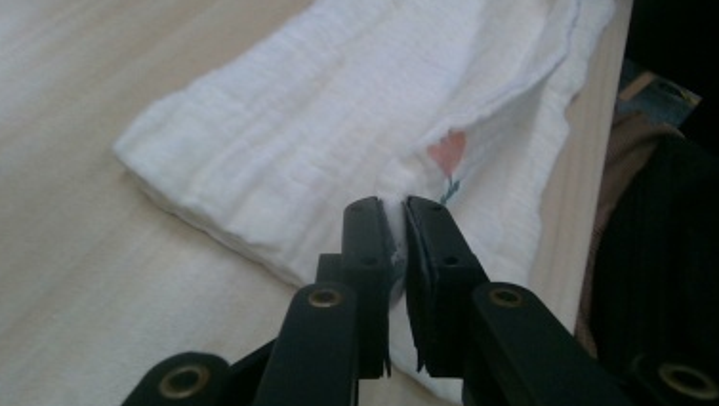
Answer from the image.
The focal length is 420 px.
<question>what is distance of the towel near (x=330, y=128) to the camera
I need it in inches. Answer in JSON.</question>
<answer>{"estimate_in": 6.1}</answer>
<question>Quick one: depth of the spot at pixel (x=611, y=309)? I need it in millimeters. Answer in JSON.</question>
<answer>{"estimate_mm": 230}</answer>
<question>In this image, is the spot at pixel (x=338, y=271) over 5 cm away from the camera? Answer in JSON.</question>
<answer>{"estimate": true}</answer>
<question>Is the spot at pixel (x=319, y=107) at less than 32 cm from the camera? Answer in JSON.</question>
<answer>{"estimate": true}</answer>
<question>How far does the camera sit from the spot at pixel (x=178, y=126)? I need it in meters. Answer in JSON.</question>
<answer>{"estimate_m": 0.131}</answer>
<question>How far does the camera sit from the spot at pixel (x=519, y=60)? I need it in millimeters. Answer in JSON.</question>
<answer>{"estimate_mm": 207}</answer>
